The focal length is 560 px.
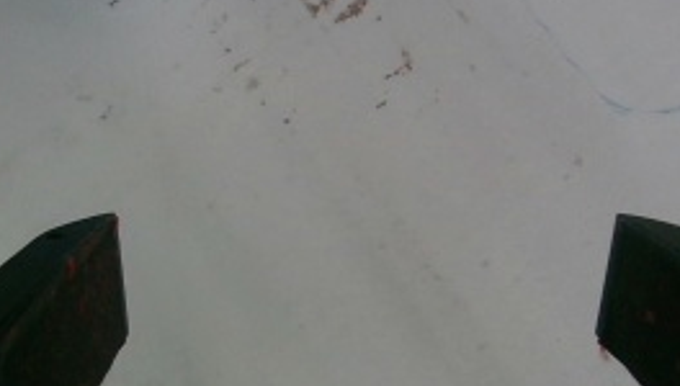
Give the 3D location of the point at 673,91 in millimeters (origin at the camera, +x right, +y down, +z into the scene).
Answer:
(151, -46, 263)

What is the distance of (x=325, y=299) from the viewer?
0.852 feet

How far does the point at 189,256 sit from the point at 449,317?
0.125m

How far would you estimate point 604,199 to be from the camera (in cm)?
26.0

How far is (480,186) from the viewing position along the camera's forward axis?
262mm

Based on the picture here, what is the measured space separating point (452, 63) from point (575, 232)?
0.096m

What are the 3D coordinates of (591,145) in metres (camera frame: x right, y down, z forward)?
(0.114, -0.022, 0.262)

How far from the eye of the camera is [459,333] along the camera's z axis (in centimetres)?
25.7

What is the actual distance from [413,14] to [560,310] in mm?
153

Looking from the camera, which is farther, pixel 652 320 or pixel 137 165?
pixel 137 165

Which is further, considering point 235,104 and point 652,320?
point 235,104

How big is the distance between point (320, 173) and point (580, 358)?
14.4cm

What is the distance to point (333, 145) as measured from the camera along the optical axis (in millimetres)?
266

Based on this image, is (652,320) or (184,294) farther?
(184,294)

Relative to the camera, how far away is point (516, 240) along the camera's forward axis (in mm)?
260

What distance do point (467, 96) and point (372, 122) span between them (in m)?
0.046

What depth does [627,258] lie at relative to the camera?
0.090 m

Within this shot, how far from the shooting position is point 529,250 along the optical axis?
25.9 cm

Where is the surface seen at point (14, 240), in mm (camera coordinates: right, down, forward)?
(-160, 23, 265)

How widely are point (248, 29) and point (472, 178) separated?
128 mm

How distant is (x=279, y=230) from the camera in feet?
0.863
